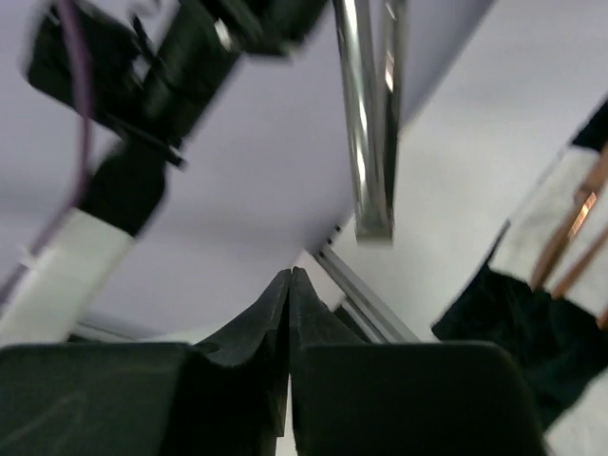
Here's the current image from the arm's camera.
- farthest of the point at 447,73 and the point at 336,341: the point at 447,73
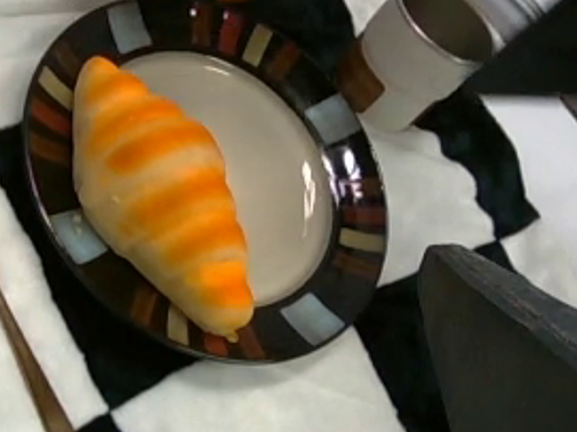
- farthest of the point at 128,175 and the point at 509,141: the point at 509,141
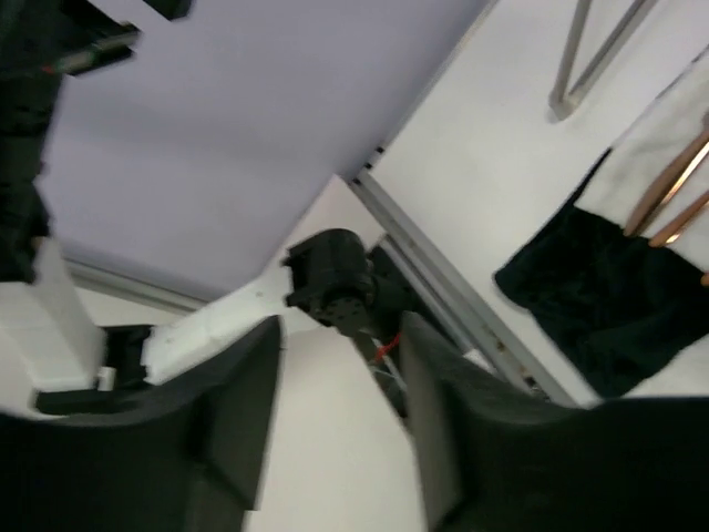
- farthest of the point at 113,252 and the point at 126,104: the point at 113,252
